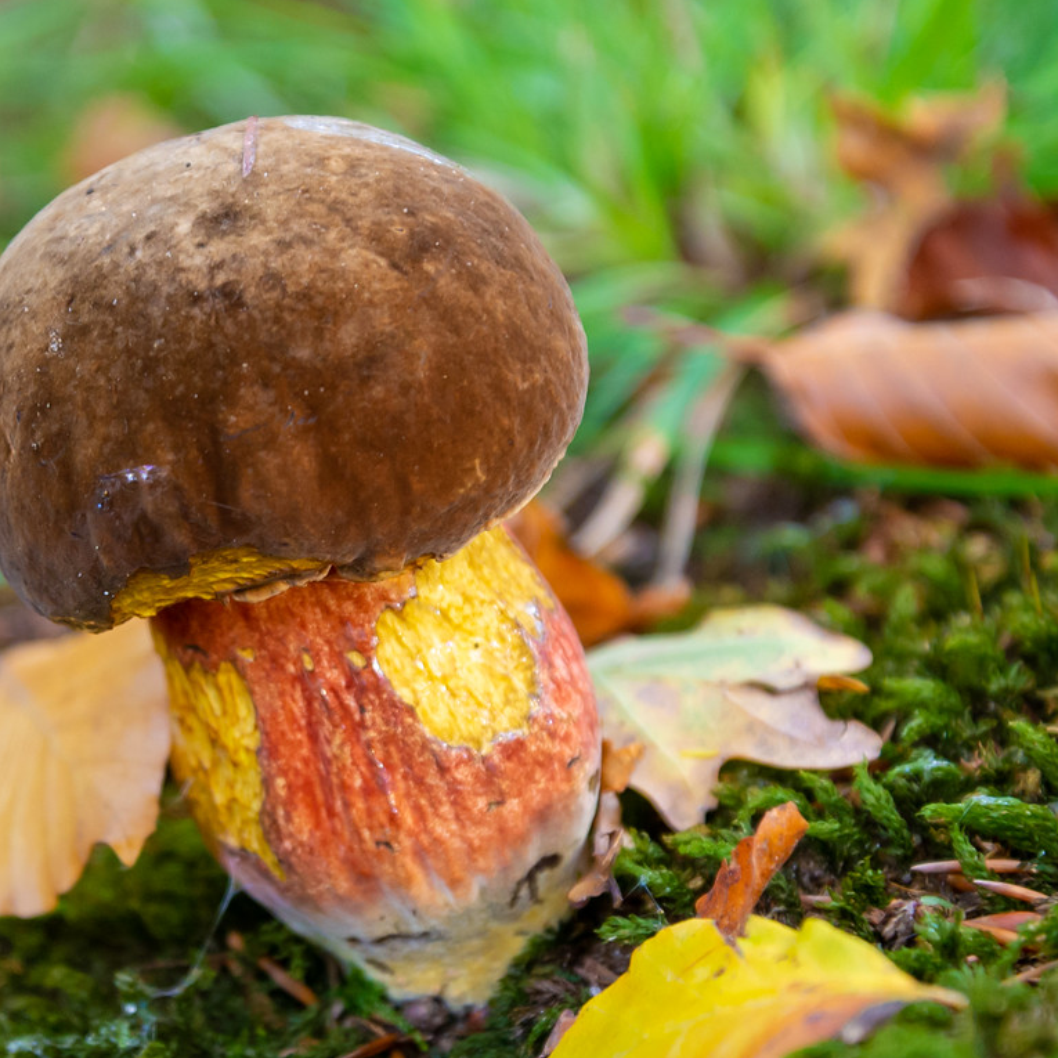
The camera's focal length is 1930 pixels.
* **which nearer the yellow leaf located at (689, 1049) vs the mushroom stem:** the yellow leaf
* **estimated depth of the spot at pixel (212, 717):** 21.6 centimeters
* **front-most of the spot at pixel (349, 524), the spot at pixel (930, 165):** the spot at pixel (349, 524)
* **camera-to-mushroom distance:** 18.5 centimeters
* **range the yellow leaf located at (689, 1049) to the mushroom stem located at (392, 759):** 4.8 centimeters
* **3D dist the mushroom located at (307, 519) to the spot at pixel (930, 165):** 16.4 centimeters
